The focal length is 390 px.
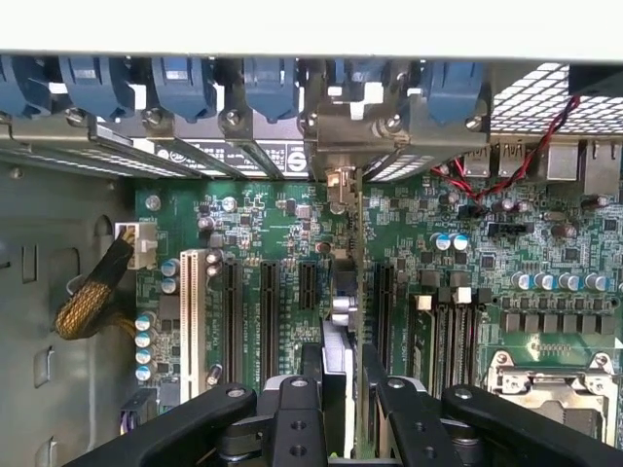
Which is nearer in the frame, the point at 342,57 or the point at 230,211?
the point at 342,57

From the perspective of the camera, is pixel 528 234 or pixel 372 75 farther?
pixel 528 234

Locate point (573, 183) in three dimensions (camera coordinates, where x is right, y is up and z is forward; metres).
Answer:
(0.127, 0.026, 0.184)

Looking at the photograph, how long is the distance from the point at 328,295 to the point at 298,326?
24mm

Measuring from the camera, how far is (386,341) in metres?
0.204

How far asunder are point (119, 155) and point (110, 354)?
0.121m

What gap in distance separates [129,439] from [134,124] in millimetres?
76

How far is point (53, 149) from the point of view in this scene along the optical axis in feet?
0.361

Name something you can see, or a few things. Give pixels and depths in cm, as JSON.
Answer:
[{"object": "gpu", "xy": [342, 321], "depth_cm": 16.7}]

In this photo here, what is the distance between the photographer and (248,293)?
209mm

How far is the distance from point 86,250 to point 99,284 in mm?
43

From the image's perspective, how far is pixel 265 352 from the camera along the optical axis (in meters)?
0.208

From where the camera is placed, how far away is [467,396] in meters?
0.109

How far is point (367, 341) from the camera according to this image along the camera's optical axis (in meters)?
0.209

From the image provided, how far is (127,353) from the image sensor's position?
213 millimetres

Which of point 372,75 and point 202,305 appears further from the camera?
point 202,305

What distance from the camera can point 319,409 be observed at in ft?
0.323

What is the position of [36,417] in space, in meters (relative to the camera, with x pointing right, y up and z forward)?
(-0.108, -0.070, 0.148)
